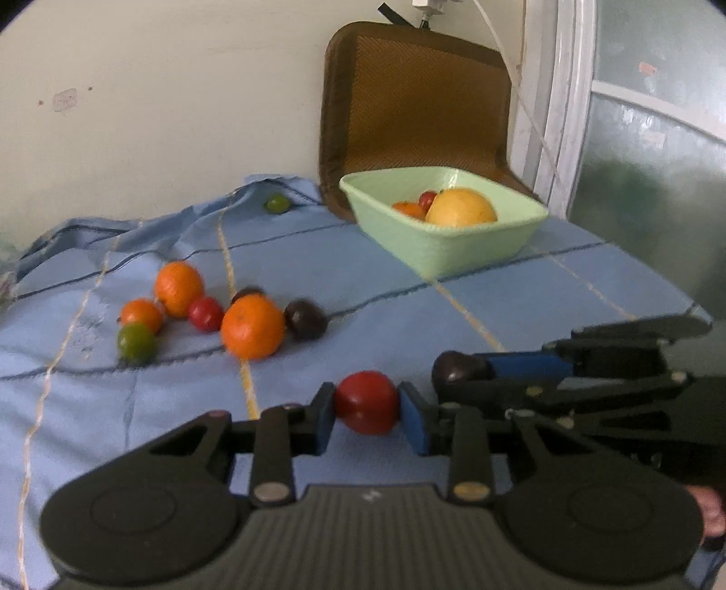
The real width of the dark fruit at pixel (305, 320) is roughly 1.0 inches.
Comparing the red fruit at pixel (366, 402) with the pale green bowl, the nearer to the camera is the red fruit.
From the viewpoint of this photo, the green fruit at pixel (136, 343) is 6.8 inches away.
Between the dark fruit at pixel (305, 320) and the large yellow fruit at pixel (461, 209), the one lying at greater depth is the large yellow fruit.
